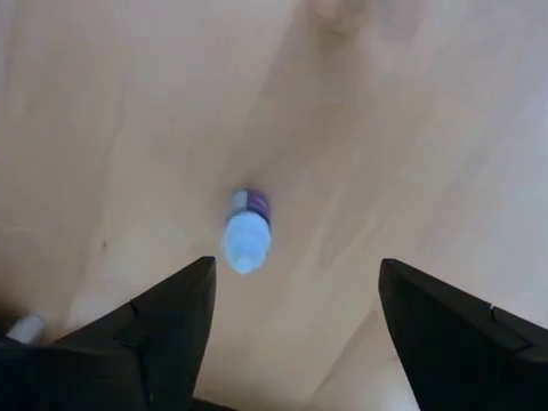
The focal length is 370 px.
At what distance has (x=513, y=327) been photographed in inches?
2.63

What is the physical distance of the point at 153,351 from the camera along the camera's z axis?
6.1cm

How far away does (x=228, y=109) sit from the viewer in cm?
14.9

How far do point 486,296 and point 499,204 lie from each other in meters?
0.050

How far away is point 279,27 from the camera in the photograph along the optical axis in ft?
0.457

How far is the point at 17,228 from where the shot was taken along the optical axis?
16.3 centimetres

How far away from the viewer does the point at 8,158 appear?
0.152 meters

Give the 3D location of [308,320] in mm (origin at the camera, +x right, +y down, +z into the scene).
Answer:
(18, 59, 189)

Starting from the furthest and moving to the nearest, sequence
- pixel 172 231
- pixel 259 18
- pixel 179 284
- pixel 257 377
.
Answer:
pixel 257 377 → pixel 172 231 → pixel 259 18 → pixel 179 284

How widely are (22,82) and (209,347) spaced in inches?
5.84

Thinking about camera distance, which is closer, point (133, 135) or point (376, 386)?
point (133, 135)

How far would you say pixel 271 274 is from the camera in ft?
0.585

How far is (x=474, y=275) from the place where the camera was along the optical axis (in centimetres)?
18.4

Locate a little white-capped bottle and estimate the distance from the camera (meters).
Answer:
(247, 233), 0.135 meters

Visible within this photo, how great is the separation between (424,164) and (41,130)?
6.36 inches

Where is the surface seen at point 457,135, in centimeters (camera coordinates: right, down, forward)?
(7.7, -3.0, 15.8)

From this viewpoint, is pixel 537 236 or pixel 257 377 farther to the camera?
pixel 257 377
